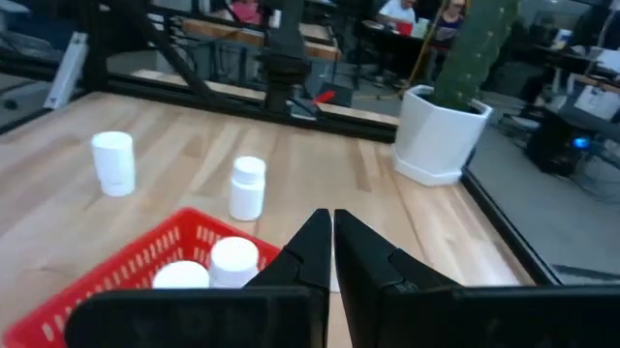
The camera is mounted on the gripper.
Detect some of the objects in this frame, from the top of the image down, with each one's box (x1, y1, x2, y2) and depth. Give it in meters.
1. green cactus: [430, 0, 519, 112]; 0.459 m
2. white hexagonal pot: [392, 85, 492, 187]; 0.513 m
3. white plastic bottle: [91, 131, 136, 197]; 0.351 m
4. white plastic bottle: [229, 157, 266, 221]; 0.355 m
5. red plastic basket: [4, 208, 280, 348]; 0.302 m
6. white plastic bottle: [209, 237, 259, 288]; 0.236 m
7. white plastic bottle: [152, 261, 210, 289]; 0.215 m

